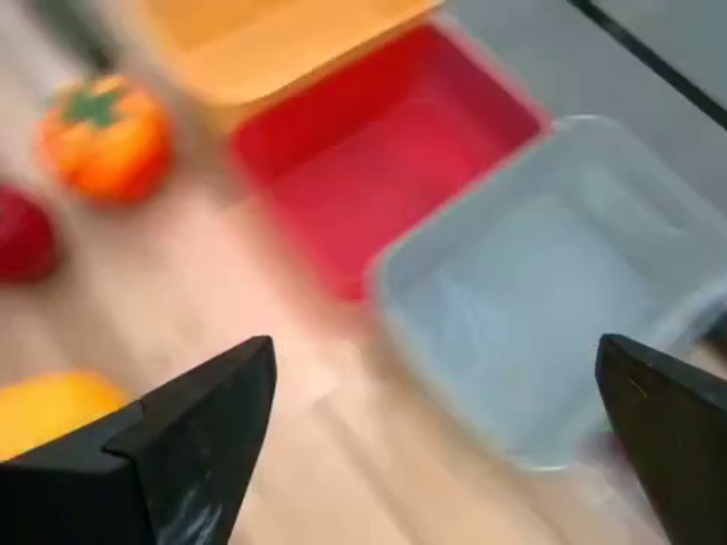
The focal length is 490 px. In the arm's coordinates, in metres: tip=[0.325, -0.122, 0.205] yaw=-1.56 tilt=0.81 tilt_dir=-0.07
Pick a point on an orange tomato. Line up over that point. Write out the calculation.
Orange tomato: pixel (106, 130)
Going straight down, the gripper lands at: (379, 454)
Offset right in the image: about -0.173 m
Offset up in the image: about 0.175 m
Image right, in the arm's axes = (cos(yaw), sin(yaw)) = (cos(-1.56), sin(-1.56)) = (0.011, -1.000)
Image up, in the arm's axes = (-sin(yaw), cos(yaw)) = (1.000, 0.011)
Move = offset right * image right + offset up * image up = -0.173 * (0.011, -1.000) + 0.175 * (1.000, 0.011) = (0.173, 0.175) m
Goal = tip + move = (0.325, -0.122) + (0.173, 0.175) = (0.498, 0.053) m
Distance to move = sqrt(0.173^2 + 0.175^2) = 0.246 m
Lined up already (within 0.02 m)? 0.246 >= 0.02, so no
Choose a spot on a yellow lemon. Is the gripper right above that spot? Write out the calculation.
Yellow lemon: pixel (46, 406)
Going straight down, the gripper lands at: (379, 454)
Offset right in the image: about -0.171 m
Offset up in the image: about 0.015 m
Image right, in the arm's axes = (cos(yaw), sin(yaw)) = (cos(-1.56), sin(-1.56)) = (0.011, -1.000)
Image up, in the arm's axes = (-sin(yaw), cos(yaw)) = (1.000, 0.011)
Move = offset right * image right + offset up * image up = -0.171 * (0.011, -1.000) + 0.015 * (1.000, 0.011) = (0.013, 0.171) m
Goal = tip + move = (0.325, -0.122) + (0.013, 0.171) = (0.338, 0.049) m
Distance to move = sqrt(0.013^2 + 0.171^2) = 0.171 m
Lined up (within 0.02 m)? 0.171 >= 0.02, so no
